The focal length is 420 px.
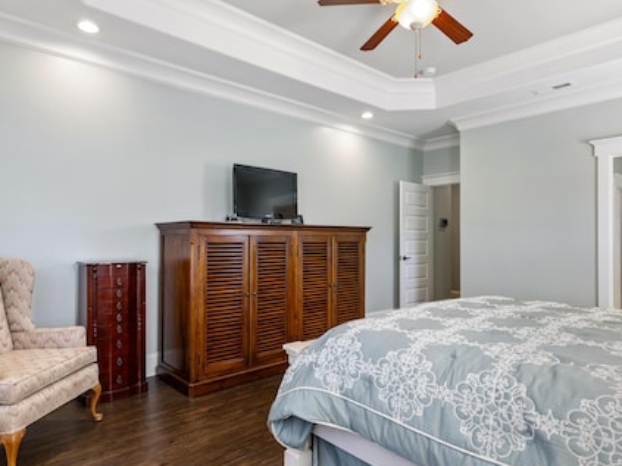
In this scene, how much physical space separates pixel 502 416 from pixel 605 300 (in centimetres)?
346

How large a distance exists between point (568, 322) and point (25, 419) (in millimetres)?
2798

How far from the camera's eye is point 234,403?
9.93ft

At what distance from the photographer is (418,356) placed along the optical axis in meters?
1.67

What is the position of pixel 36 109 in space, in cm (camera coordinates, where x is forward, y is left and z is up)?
(300, 198, 89)

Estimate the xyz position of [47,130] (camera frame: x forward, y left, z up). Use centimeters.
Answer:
(305, 193, 75)

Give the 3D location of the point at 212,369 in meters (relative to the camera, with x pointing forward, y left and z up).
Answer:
(3.26, 0.78, -1.08)

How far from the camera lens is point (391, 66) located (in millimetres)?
4214

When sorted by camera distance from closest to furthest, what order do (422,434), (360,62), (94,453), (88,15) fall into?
(422,434), (94,453), (88,15), (360,62)

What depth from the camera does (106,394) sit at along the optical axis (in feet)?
9.79

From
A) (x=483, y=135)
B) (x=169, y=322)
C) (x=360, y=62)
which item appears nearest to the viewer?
(x=169, y=322)

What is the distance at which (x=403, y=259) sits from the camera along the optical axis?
571 centimetres

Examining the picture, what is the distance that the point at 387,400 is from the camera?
164 cm

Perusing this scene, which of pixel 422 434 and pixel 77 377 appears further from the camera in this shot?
pixel 77 377

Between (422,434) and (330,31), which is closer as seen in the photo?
(422,434)

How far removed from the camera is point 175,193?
12.3ft

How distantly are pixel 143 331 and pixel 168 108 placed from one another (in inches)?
76.2

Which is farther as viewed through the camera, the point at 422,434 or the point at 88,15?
the point at 88,15

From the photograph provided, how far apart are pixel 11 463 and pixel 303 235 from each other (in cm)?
266

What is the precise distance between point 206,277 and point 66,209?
3.80 ft

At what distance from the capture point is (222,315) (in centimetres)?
337

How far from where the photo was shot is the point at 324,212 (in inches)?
196

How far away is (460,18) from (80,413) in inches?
158
